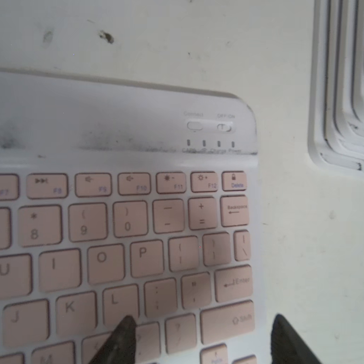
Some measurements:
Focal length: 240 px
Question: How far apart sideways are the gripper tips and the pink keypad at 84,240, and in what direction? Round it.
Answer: 5 cm to the left

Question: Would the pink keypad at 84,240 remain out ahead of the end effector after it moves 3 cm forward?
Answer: no

